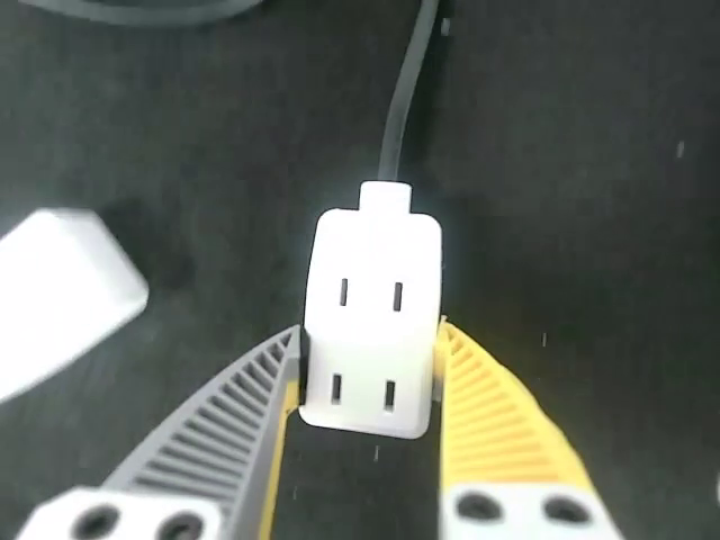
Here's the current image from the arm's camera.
How long does the white plug seen at (376,263) measure from end to end in mm?
~55 mm
